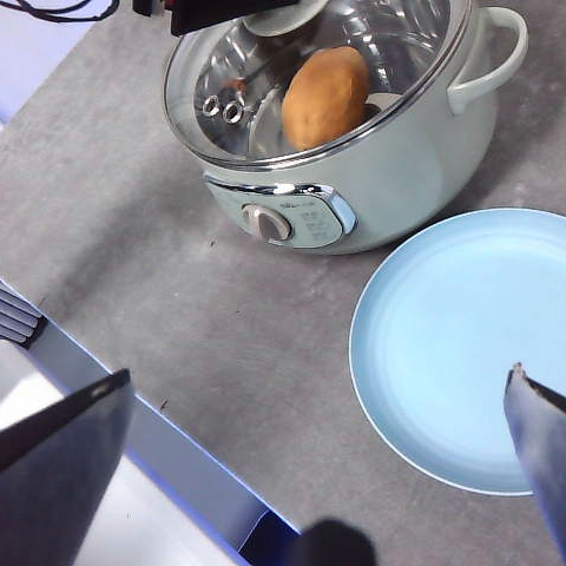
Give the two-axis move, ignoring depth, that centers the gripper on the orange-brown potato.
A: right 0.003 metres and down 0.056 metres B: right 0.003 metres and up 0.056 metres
B: right 0.003 metres and up 0.056 metres
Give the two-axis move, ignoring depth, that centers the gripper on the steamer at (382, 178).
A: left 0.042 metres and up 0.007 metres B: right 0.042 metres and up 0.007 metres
B: right 0.042 metres and up 0.007 metres
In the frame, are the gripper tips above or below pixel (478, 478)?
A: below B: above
B: above
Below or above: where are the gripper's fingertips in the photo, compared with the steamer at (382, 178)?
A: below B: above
A: below
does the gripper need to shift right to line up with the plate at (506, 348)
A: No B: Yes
B: Yes
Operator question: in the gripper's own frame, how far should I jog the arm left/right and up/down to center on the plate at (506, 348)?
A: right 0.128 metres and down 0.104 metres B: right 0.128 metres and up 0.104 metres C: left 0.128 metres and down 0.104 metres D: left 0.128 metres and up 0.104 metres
A: right 0.128 metres and down 0.104 metres
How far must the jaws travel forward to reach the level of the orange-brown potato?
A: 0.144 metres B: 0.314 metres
B: 0.314 metres
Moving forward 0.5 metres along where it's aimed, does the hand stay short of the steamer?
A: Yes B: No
B: No
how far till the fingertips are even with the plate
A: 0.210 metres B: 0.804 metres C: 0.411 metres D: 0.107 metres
A: 0.210 metres
